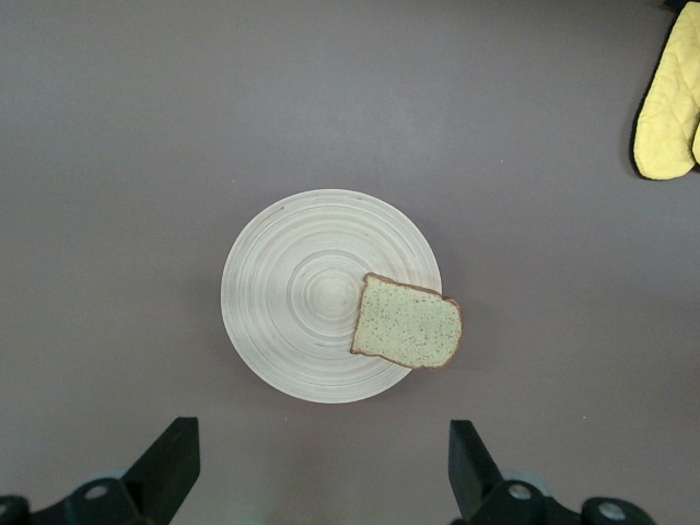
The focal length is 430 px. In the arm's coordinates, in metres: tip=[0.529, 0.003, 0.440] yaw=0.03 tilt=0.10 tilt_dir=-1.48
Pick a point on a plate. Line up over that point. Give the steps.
Plate: at (300, 259)
Where the gripper would land: (344, 253)
Offset right in the picture: about -0.060 m
Offset up in the picture: about -0.008 m
Picture right, in the arm's axes = (cos(yaw), sin(yaw)) = (cos(0.03), sin(0.03)) = (1.000, 0.030)
Picture up, in the arm's axes = (-sin(yaw), cos(yaw)) = (-0.030, 1.000)
Move = offset right * picture right + offset up * picture up = -0.060 * (1.000, 0.030) + (-0.008) * (-0.030, 1.000) = (-0.060, -0.010) m
Goal = tip + move = (0.529, 0.003) + (-0.060, -0.010) = (0.469, -0.007) m
Length of the move = sqrt((-0.060)^2 + (-0.010)^2) = 0.061 m
Already lined up (within 0.02 m)? 0.061 >= 0.02, so no
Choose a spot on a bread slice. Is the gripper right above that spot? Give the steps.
Bread slice: at (409, 325)
Where the gripper would land: (344, 253)
Offset right in the picture: about 0.086 m
Offset up in the picture: about -0.094 m
Picture right, in the arm's axes = (cos(yaw), sin(yaw)) = (cos(0.03), sin(0.03)) = (1.000, 0.030)
Picture up, in the arm's axes = (-sin(yaw), cos(yaw)) = (-0.030, 1.000)
Move = offset right * picture right + offset up * picture up = 0.086 * (1.000, 0.030) + (-0.094) * (-0.030, 1.000) = (0.089, -0.091) m
Goal = tip + move = (0.529, 0.003) + (0.089, -0.091) = (0.618, -0.088) m
Length of the move = sqrt(0.089^2 + (-0.091)^2) = 0.127 m
Lined up (within 0.02 m)? 0.127 >= 0.02, so no
